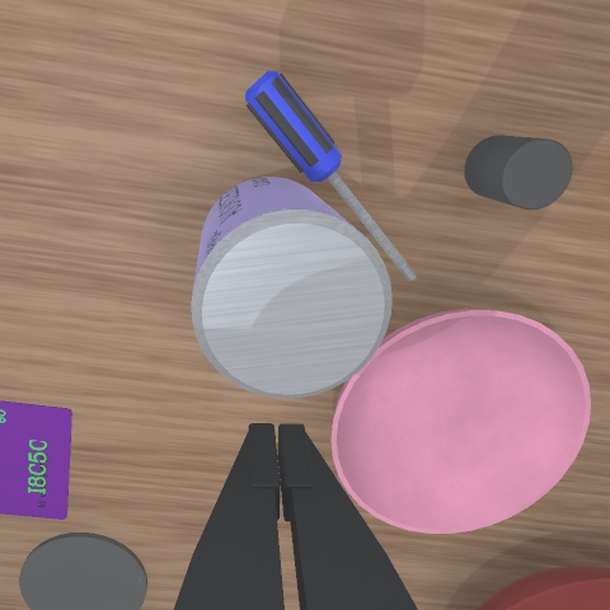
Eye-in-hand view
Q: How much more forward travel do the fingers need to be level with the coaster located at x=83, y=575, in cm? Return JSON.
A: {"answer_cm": 14.3}
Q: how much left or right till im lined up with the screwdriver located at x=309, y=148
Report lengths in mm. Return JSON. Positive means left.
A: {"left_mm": -23}
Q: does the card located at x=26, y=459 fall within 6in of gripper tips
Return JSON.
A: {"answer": false}
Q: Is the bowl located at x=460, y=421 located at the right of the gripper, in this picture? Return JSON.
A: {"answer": true}
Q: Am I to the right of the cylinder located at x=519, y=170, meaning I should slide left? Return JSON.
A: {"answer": false}
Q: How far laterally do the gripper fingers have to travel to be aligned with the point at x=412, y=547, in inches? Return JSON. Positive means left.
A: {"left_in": -4.4}
